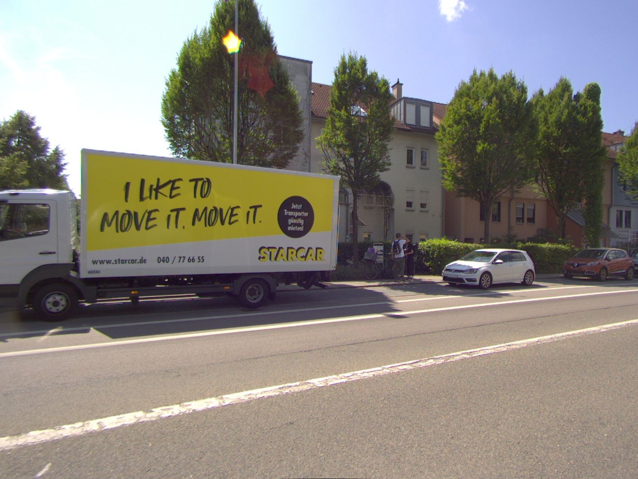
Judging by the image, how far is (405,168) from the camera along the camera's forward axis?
26.2 m

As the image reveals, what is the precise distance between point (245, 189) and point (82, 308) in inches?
178

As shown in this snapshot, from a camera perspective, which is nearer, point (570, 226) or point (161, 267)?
point (161, 267)

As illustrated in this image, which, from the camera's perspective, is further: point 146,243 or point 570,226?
point 570,226

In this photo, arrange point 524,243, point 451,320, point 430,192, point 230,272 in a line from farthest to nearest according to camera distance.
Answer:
point 430,192, point 524,243, point 230,272, point 451,320

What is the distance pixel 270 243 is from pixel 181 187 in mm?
2508

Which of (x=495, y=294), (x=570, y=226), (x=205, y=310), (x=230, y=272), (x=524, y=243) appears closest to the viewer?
(x=205, y=310)

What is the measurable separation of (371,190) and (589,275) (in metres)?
12.3

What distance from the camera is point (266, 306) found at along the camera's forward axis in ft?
32.9

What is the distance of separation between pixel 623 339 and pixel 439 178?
22184mm

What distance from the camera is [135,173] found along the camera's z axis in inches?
335

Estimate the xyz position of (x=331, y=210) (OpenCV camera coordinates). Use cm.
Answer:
(34, -78, 1091)

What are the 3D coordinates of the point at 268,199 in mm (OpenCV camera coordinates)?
(-1278, -979, 10016)

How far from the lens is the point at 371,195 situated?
2530 cm

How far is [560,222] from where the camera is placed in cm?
2926

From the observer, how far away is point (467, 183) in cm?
2122

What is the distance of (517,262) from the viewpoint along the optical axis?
1558cm

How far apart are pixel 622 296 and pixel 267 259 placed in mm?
10136

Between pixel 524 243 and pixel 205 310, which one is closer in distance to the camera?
pixel 205 310

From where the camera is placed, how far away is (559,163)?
84.6 ft

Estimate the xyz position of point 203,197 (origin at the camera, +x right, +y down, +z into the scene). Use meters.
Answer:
(-2.68, -0.93, 9.23)

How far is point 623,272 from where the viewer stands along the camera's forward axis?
19.9m

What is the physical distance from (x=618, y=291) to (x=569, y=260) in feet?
23.4
